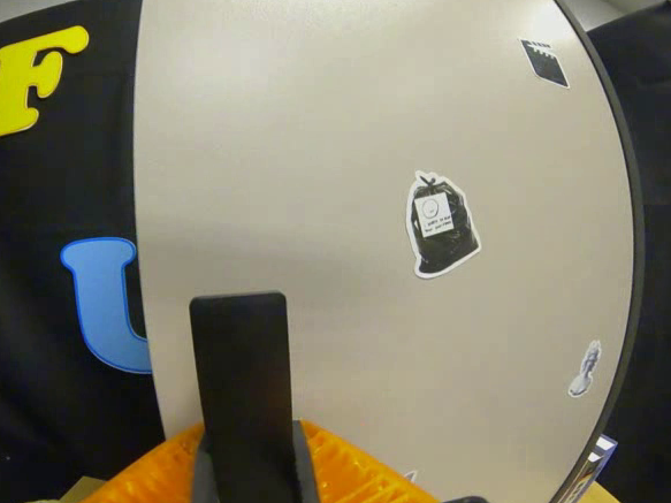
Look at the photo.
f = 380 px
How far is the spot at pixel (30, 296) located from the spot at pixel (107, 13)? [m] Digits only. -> 0.718
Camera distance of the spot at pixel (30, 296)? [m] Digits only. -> 0.520
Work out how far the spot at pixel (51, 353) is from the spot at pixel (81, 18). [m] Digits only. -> 0.834
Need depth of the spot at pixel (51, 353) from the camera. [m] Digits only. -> 0.527
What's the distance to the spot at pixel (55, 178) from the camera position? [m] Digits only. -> 0.535
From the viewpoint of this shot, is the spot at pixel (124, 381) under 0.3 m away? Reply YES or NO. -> NO
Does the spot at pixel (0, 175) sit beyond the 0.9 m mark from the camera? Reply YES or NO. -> NO
